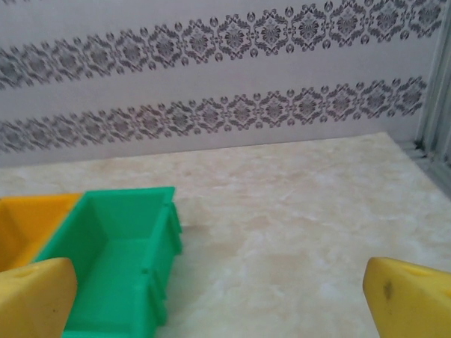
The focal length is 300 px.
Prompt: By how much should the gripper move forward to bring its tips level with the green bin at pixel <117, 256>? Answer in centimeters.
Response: approx. 21.6 centimeters

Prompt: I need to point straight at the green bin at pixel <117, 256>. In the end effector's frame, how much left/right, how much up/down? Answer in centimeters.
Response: 12.9 centimeters to the left and 19.9 centimeters down

